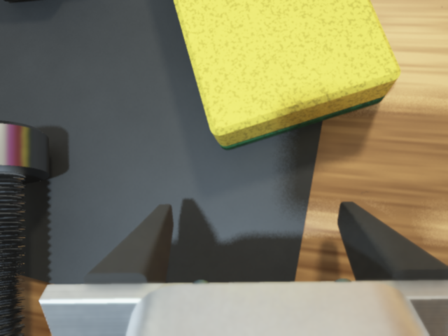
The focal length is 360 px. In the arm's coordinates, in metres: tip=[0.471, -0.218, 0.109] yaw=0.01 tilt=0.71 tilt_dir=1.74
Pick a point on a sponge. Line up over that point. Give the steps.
Sponge: pixel (284, 63)
Spot straight below the gripper: (257, 216)
Gap right in the picture ≈ 0.014 m
Gap up in the picture ≈ 0.056 m
Picture right, in the arm's axes = (cos(yaw), sin(yaw)) = (cos(0.01), sin(0.01)) = (1.000, 0.010)
Picture up, in the arm's axes = (-sin(yaw), cos(yaw)) = (-0.010, 1.000)
Move = gap right · picture right + gap up · picture up = 0.014 · (1.000, 0.010) + 0.056 · (-0.010, 1.000) = (0.013, 0.056) m
Target = tip + move = (0.471, -0.218) + (0.013, 0.056) = (0.484, -0.162) m
Distance to move = √(0.013² + 0.056²) = 0.057 m
Lined up before moving (within 0.02 m)? 0.057 ≥ 0.02, so no
